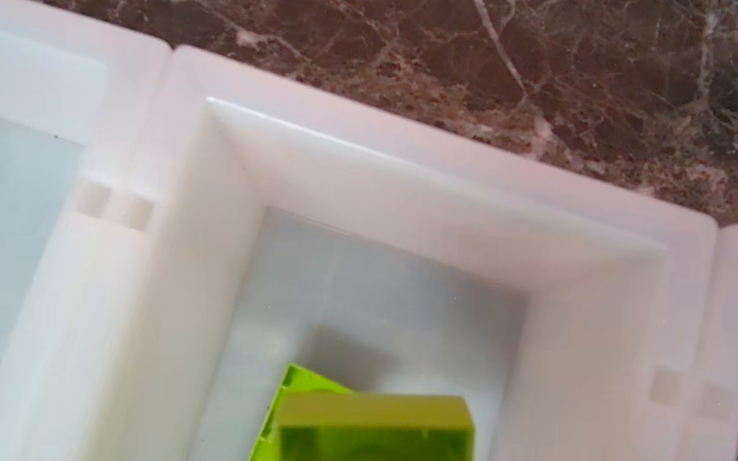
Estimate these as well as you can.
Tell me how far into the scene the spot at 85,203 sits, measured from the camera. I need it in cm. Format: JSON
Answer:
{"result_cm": 10}
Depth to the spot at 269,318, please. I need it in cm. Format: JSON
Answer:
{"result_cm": 17}
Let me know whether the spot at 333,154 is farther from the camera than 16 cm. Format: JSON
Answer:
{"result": false}
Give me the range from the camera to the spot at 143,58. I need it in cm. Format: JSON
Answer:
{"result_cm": 11}
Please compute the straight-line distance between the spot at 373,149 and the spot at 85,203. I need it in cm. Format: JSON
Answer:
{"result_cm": 6}
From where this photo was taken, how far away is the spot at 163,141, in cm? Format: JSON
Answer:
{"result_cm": 10}
